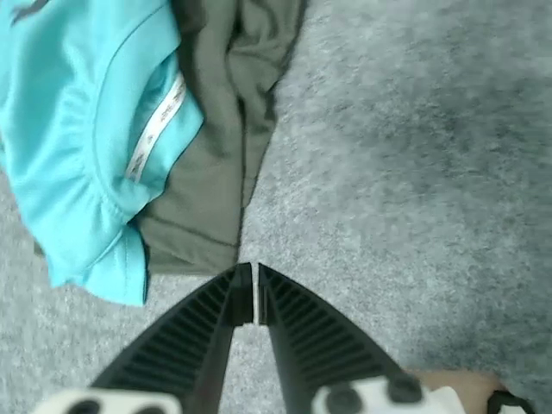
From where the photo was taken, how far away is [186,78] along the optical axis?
0.758ft

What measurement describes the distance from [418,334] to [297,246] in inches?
3.27

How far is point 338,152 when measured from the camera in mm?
224

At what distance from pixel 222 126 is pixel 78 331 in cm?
17.7

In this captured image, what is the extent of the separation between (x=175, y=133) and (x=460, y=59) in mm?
161

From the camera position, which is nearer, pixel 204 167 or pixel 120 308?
pixel 204 167

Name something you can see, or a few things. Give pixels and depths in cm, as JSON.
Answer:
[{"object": "teal shirt", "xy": [78, 130], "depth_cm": 20.4}]

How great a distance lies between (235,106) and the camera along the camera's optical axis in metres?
0.224

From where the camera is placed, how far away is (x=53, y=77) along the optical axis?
0.191m

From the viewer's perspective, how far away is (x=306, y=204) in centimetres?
23.0

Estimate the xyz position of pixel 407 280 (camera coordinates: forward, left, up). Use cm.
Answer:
(21.9, -7.4, -4.1)

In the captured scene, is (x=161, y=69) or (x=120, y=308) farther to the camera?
(x=120, y=308)

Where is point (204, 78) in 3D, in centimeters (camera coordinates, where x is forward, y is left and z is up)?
(22.7, 4.1, 7.5)

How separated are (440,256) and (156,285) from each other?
0.576 feet

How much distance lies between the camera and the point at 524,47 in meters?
0.200

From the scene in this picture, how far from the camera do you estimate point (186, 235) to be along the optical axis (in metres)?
0.242

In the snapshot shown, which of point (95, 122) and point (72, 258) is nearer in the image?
point (95, 122)

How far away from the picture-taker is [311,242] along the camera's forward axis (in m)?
0.231
